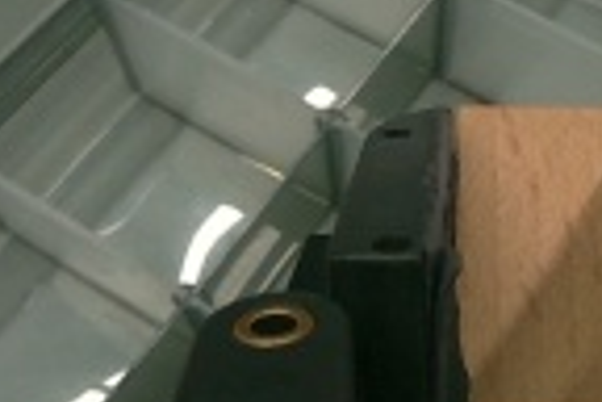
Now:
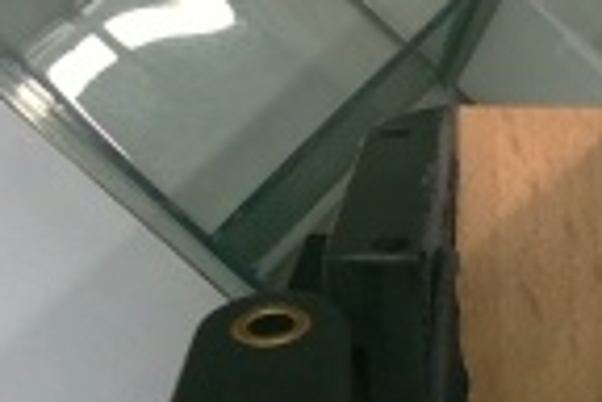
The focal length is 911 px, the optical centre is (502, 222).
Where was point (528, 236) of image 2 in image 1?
moved
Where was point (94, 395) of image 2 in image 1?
out of view
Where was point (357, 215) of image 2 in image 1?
on the gripper
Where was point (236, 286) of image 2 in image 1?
out of view
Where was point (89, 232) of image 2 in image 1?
out of view
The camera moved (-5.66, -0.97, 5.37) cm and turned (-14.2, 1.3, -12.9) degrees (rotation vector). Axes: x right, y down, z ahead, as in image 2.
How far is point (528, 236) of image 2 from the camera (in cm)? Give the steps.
Match in image 1: it moved, so can't triangulate
Depth ~ 9.4 cm
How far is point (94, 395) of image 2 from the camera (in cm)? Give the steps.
Match in image 1: out of view, so can't triangulate
Depth ~ 13.4 cm
